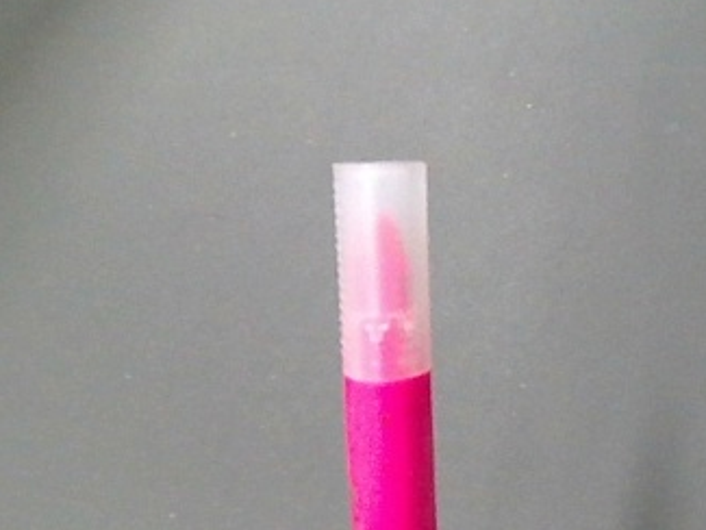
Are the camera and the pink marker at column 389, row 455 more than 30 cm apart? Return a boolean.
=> False
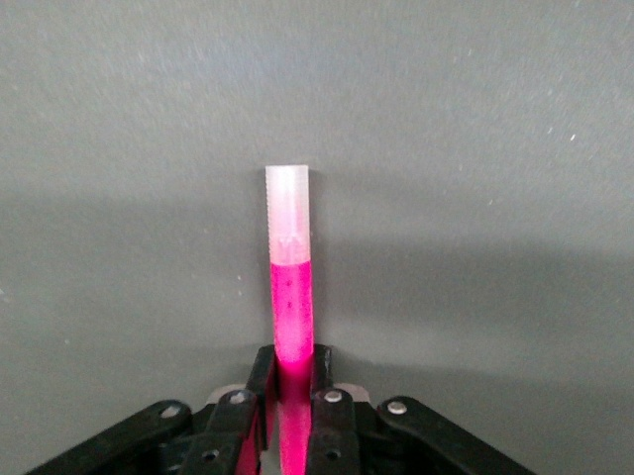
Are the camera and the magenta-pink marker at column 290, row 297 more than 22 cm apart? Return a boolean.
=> False
